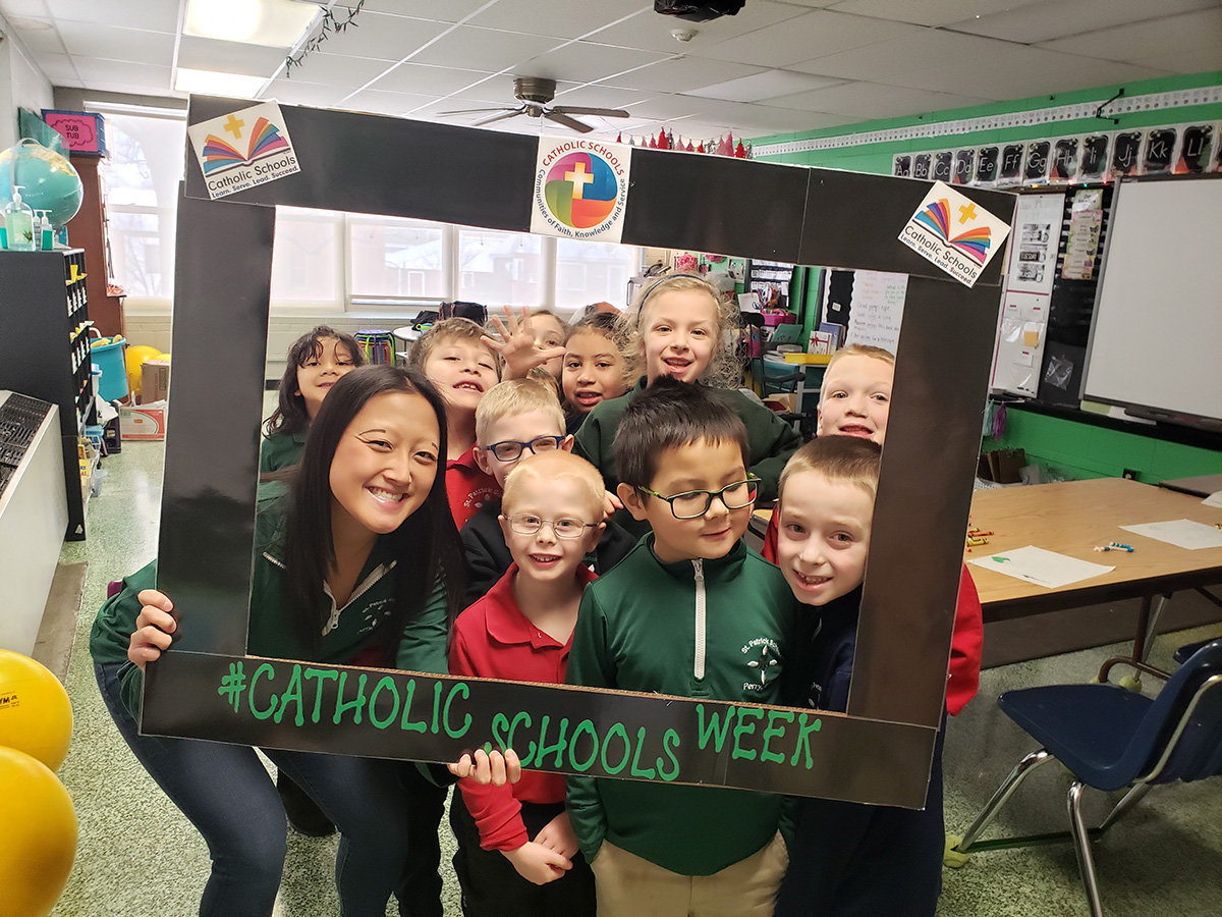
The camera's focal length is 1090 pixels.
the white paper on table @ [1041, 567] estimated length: 30 cm
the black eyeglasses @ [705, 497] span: 12 cm
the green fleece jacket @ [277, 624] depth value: 105 cm
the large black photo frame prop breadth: 76 cm
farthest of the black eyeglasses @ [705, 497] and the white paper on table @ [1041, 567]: the white paper on table
